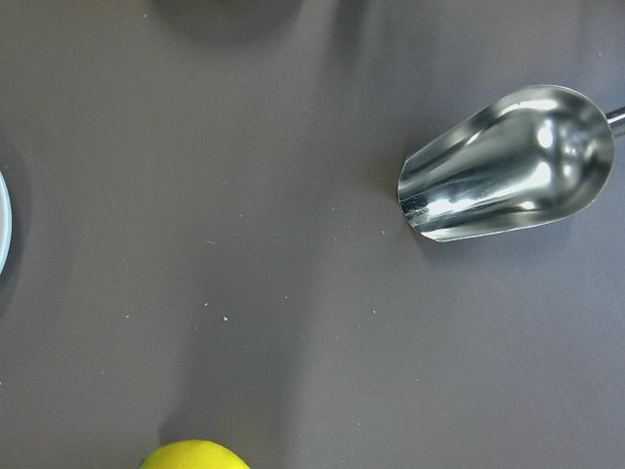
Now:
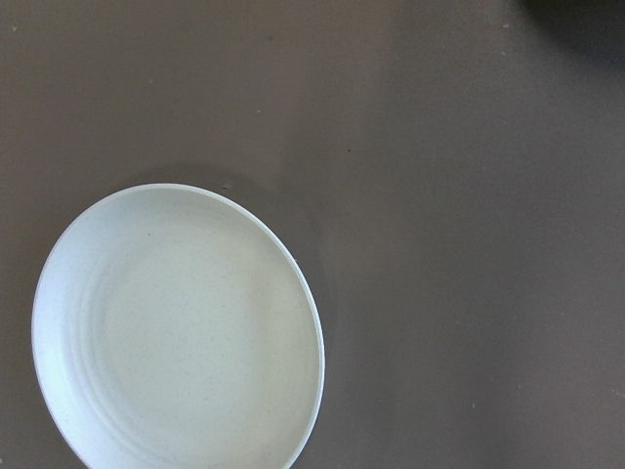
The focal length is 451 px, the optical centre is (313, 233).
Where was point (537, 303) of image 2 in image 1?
[162, 186]
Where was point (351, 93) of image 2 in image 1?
[47, 51]
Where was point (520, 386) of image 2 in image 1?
[152, 242]
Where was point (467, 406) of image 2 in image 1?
[119, 261]
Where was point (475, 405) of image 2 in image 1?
[124, 259]
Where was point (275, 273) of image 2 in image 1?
out of view
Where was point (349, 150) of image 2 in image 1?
[45, 89]
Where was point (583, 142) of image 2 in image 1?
[186, 84]
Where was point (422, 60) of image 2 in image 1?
[93, 31]
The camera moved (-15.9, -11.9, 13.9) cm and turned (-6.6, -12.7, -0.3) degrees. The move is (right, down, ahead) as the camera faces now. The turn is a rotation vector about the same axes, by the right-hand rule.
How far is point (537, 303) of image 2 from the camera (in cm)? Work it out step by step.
In image 1: (162, 186)
Lens distortion: small
With the camera's turn undone = (162, 186) rotated by (6.6, 12.7, 0.3) degrees = (266, 135)
Shift in x = 266 - 537 = -271 px
Pixels from centre = 266 - 313 = -47 px
Depth = (focal length * move right - pixels from centre * move ahead) / shift = (451 * (-15.9) - (-47) * 13.9) / (-271) = (-7170.9 - (-653.3)) / (-271) = -6517.6 / (-271) = 24.1 cm
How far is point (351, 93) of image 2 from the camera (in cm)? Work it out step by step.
In image 1: (47, 51)
Lens distortion: small
With the camera's turn undone = (47, 51) rotated by (6.6, 12.7, 0.3) degrees = (159, 8)
Shift in x = 159 - 351 = -192 px
Pixels from centre = 159 - 313 = -154 px
Depth = (focal length * move right - pixels from centre * move ahead) / shift = (451 * (-15.9) - (-154) * 13.9) / (-192) = (-7170.9 - (-2140.6)) / (-192) = -5030.3 / (-192) = 26.2 cm
